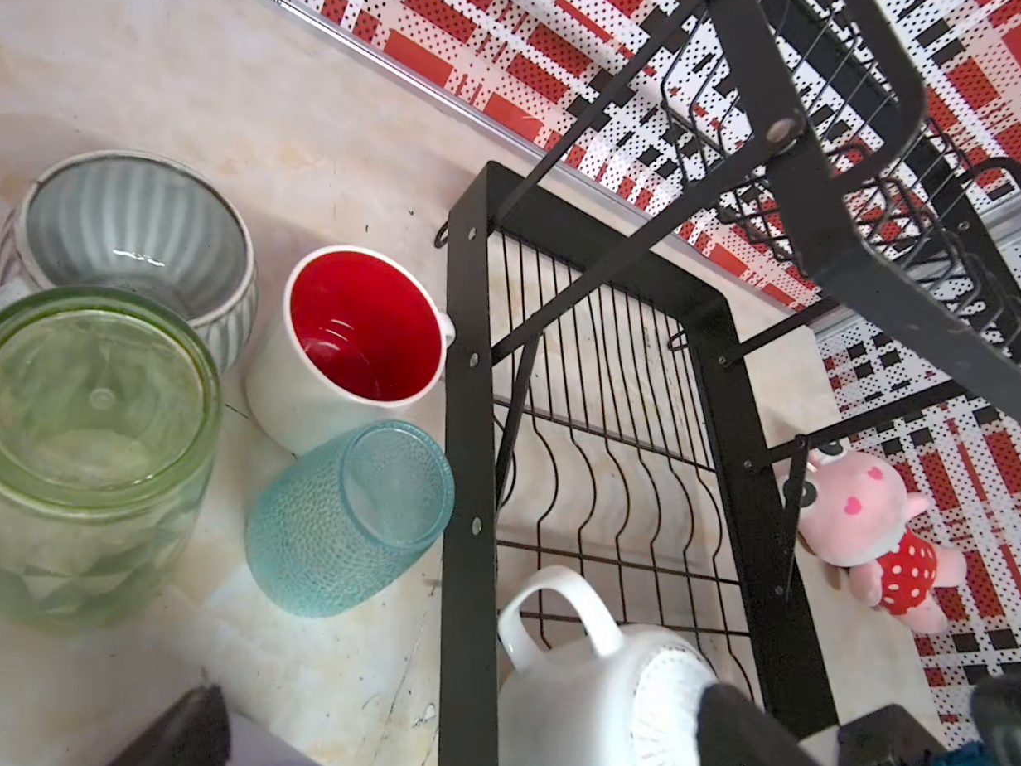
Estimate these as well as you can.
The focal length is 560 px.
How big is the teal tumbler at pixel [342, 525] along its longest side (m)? 0.108 metres
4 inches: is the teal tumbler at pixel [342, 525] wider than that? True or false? false
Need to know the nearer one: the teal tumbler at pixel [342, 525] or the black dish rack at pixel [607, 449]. the teal tumbler
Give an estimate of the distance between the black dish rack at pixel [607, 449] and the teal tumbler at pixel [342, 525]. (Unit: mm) 262 millimetres
